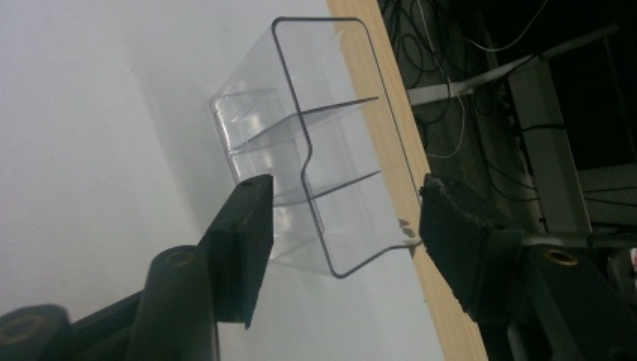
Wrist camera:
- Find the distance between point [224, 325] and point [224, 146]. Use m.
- around 0.120 meters
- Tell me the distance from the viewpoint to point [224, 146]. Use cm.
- around 23.0 centimeters
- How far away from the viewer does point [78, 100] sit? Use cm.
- around 18.6 centimeters
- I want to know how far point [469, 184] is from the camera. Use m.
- around 1.488 meters
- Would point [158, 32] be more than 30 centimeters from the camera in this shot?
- no
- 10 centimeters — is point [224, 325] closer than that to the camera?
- no
